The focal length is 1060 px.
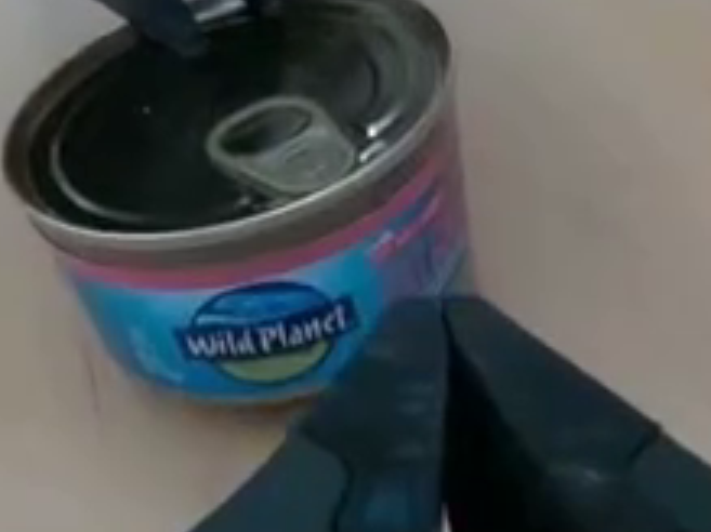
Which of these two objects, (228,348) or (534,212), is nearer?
(228,348)

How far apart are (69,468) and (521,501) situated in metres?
0.150

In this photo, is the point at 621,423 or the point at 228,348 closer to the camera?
the point at 621,423

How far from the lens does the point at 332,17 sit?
0.209 metres

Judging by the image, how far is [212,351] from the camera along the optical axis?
0.191m

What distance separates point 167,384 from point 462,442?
0.120 metres

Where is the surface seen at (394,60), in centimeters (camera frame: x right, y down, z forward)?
(0.7, -3.8, 19.4)

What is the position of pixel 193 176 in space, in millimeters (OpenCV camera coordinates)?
(-29, -16, 187)

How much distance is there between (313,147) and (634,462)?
12.1 cm

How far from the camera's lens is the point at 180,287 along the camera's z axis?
182 millimetres

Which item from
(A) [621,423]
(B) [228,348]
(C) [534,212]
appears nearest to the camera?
(A) [621,423]

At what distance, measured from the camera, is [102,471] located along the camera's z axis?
207 millimetres

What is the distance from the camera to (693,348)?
20.6cm

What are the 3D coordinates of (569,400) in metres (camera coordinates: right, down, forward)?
(0.016, 0.010, 0.081)

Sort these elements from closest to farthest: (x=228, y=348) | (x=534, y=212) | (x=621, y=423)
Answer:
1. (x=621, y=423)
2. (x=228, y=348)
3. (x=534, y=212)

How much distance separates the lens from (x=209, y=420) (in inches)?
8.32

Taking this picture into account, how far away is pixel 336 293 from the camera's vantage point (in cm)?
18.6

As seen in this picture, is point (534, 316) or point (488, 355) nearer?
point (488, 355)

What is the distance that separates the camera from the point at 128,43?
0.217 metres

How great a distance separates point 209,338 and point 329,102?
0.048 metres

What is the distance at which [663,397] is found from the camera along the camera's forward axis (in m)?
0.200

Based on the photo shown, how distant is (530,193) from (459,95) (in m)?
0.039

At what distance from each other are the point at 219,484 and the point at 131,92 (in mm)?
78
